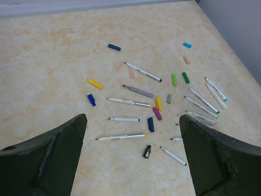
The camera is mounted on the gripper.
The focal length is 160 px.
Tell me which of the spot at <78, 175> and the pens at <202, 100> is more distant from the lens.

The pens at <202, 100>.

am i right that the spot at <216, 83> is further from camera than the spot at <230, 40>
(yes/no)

No.

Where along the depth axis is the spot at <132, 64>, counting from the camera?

About 52.5cm.

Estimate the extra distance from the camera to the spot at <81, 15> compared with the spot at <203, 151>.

About 45.4cm.

